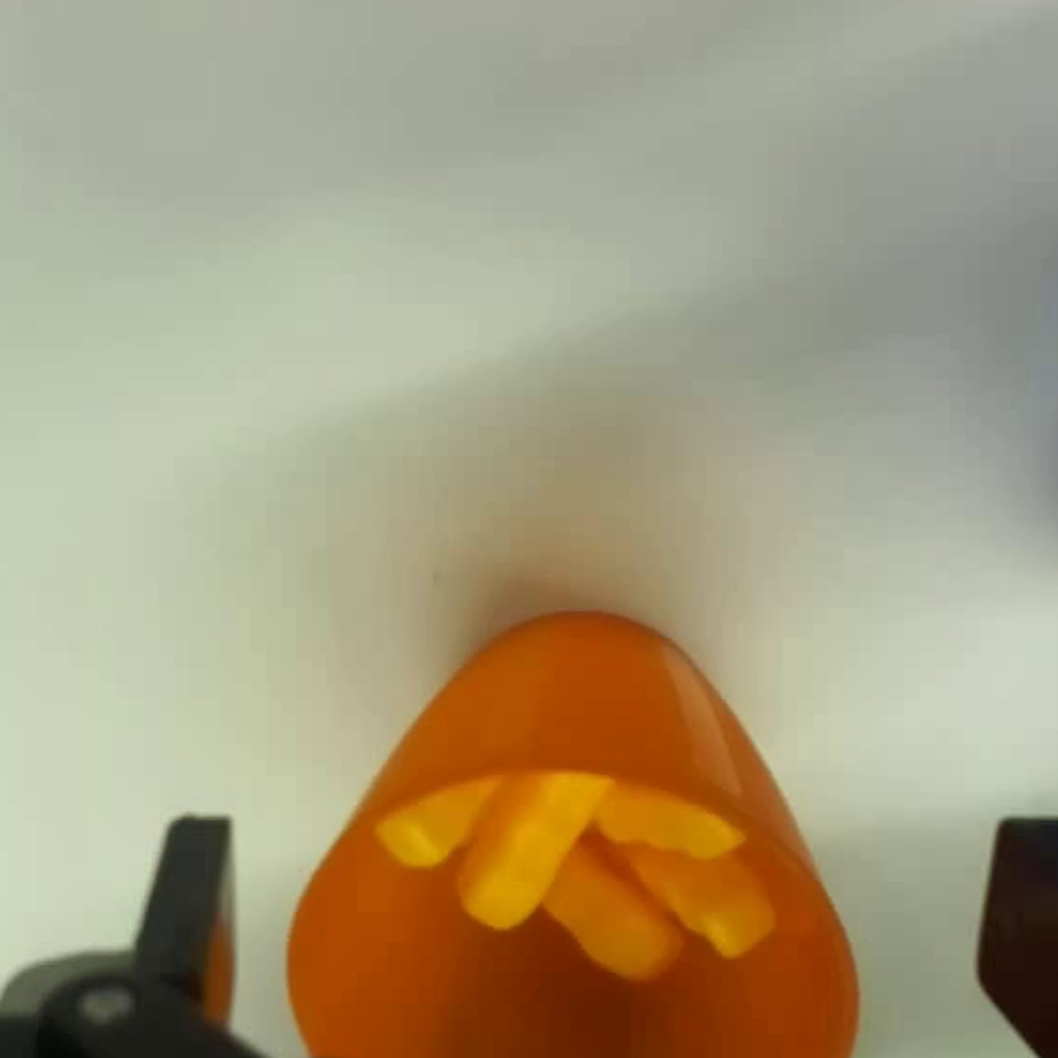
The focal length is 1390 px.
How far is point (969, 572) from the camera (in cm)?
23.8
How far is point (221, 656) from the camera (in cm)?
27.4
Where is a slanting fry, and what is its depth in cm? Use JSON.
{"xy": [542, 804], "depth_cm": 23.1}
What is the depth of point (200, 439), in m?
0.254
